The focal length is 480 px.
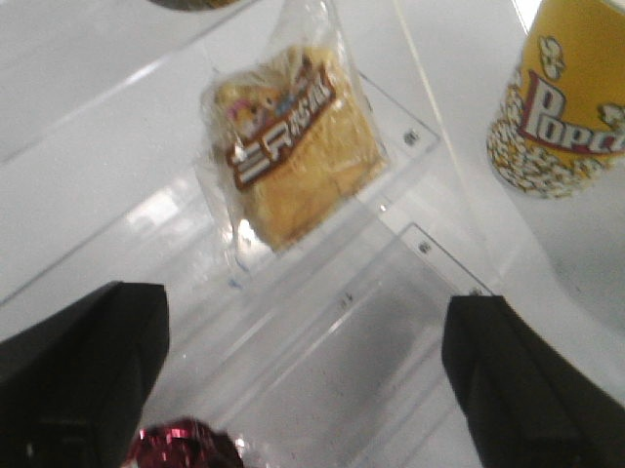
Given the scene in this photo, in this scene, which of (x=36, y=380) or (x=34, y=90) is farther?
(x=34, y=90)

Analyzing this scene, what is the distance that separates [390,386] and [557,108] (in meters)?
0.20

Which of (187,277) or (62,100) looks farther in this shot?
(62,100)

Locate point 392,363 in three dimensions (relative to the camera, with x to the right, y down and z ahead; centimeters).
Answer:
(5.3, 10.2, 32.4)

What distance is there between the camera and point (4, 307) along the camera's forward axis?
34.1 cm

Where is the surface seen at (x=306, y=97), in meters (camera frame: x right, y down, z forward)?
(-0.003, -0.048, 0.199)

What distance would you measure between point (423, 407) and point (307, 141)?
20.3cm

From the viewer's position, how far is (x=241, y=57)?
1.465ft

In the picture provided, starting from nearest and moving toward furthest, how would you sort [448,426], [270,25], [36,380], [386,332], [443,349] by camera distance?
[36,380] < [443,349] < [448,426] < [386,332] < [270,25]

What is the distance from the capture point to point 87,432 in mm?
68

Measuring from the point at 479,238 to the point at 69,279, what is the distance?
30.4 cm

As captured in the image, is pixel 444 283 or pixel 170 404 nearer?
pixel 170 404

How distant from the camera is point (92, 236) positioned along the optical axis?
36.5 centimetres

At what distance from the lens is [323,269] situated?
1.163 ft

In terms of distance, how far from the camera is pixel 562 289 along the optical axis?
347mm

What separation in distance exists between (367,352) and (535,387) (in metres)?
0.26

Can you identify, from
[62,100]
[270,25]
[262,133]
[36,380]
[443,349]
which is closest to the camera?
[36,380]

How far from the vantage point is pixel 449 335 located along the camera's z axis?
0.10 metres

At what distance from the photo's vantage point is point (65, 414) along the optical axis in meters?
0.07

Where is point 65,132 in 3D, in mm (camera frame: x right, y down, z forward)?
(-209, -68, 408)

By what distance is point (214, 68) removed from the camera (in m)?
0.44

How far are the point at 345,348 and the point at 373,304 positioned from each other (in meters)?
0.04

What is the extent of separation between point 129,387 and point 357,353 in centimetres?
26.0
